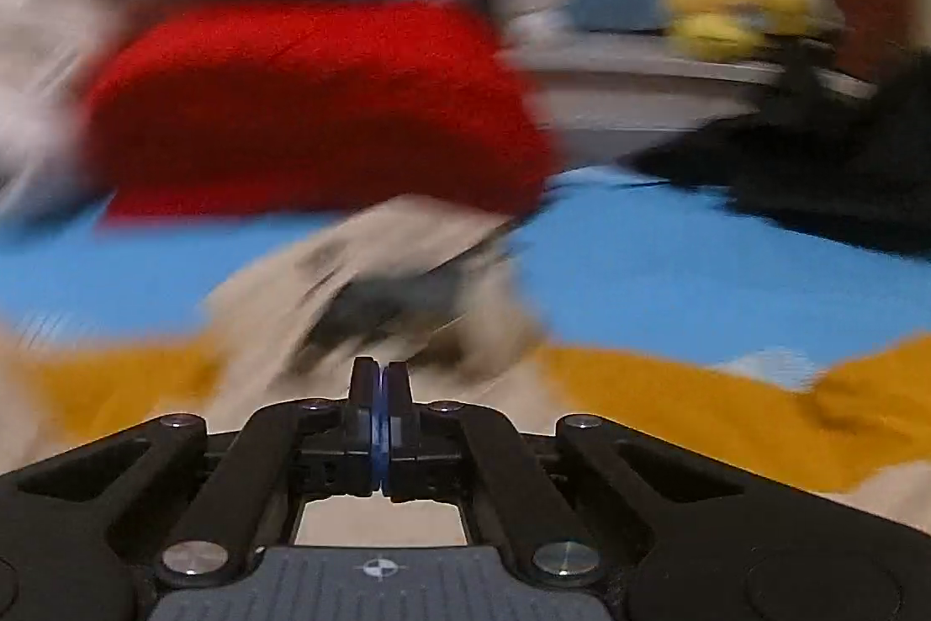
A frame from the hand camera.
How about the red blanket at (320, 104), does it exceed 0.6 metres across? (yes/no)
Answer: No.
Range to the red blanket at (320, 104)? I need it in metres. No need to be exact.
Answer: Close to 0.67 metres.
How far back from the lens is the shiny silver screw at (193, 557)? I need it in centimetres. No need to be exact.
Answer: The shiny silver screw at (193, 557) sits about 6 centimetres away.
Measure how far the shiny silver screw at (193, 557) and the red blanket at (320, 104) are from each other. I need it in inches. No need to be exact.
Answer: Estimated: 25 inches.
